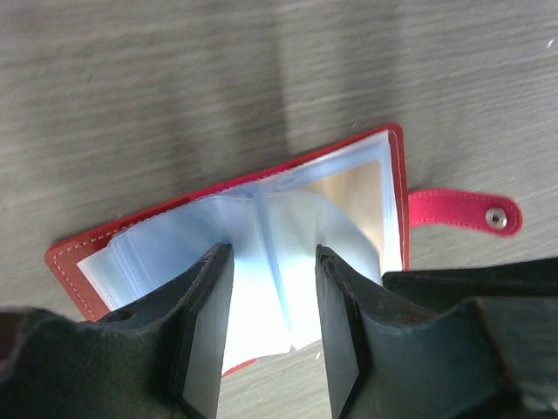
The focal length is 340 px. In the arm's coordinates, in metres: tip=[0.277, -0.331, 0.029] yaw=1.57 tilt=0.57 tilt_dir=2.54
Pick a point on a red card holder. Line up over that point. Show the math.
Red card holder: at (494, 214)
Going straight down, the gripper lands at: (267, 247)
Gap right in the image ≈ 0.091 m
Gap up in the image ≈ 0.017 m
Image right, in the arm's axes = (cos(yaw), sin(yaw)) = (cos(1.57), sin(1.57)) = (0.001, 1.000)
Image up, in the arm's axes = (-sin(yaw), cos(yaw)) = (-1.000, 0.001)
Move = gap right × image right + gap up × image up = 0.091 × (0.001, 1.000) + 0.017 × (-1.000, 0.001) = (-0.017, 0.091) m
New position = tip + move = (0.277, -0.331) + (-0.017, 0.091) = (0.260, -0.240) m
Length of the move = √((-0.017)² + 0.091²) = 0.093 m
Lined up to begin with (within 0.02 m)? 0.093 ≥ 0.02, so no
